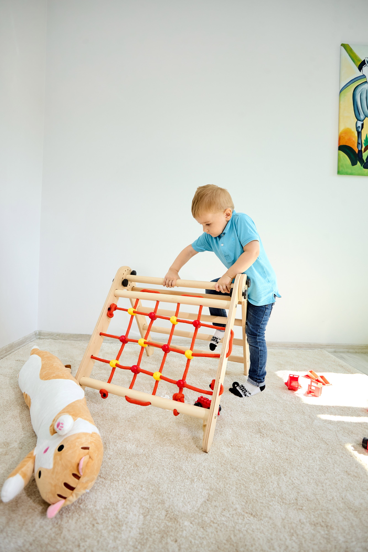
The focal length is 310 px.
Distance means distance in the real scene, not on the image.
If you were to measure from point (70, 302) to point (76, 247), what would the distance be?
39 centimetres

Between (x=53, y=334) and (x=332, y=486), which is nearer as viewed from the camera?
(x=332, y=486)

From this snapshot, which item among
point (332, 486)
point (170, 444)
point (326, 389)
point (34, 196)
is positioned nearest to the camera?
point (332, 486)

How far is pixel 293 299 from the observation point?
221 centimetres

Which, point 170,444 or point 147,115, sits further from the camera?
point 147,115

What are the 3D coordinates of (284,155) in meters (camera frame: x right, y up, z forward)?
(0.70, 0.84, 2.14)

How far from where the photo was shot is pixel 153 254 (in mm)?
2127

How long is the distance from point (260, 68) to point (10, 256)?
6.70 ft

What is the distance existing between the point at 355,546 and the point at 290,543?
143 mm

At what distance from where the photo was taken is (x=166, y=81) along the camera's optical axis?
2.07 meters

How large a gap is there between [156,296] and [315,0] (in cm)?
240

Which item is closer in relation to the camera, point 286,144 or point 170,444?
point 170,444

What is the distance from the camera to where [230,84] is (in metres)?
2.10

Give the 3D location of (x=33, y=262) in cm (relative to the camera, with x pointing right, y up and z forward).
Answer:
(-100, 9, 203)

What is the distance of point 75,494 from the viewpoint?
0.71 m

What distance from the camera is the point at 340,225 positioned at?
2.20m

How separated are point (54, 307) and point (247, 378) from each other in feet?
4.55

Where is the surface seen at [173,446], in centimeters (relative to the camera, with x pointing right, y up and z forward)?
(-3, -56, 100)

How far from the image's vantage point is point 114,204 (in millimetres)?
2105

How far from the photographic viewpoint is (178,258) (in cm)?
152

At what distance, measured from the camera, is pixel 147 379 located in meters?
1.52

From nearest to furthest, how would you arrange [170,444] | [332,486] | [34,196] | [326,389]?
[332,486] → [170,444] → [326,389] → [34,196]

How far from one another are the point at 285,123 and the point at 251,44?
1.90ft
